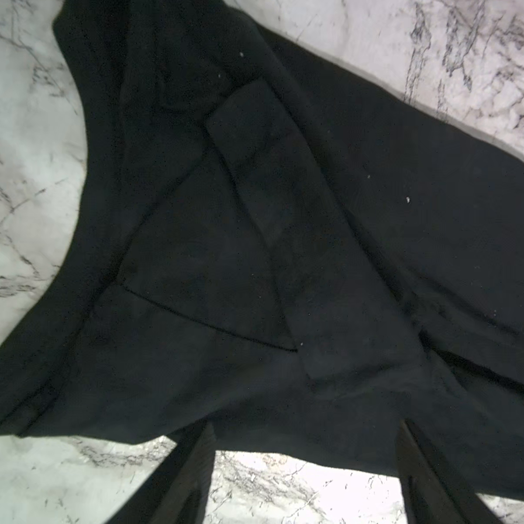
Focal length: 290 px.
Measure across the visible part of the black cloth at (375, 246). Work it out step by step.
Physical size ≈ 23.6 cm
Opposite edges: (346, 467), (396, 99)
Size in the image = √((396 − 346)² + (467 − 99)²) = 371 px
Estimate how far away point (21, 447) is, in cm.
17.4
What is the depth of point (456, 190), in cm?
19.9
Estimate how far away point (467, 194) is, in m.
0.200
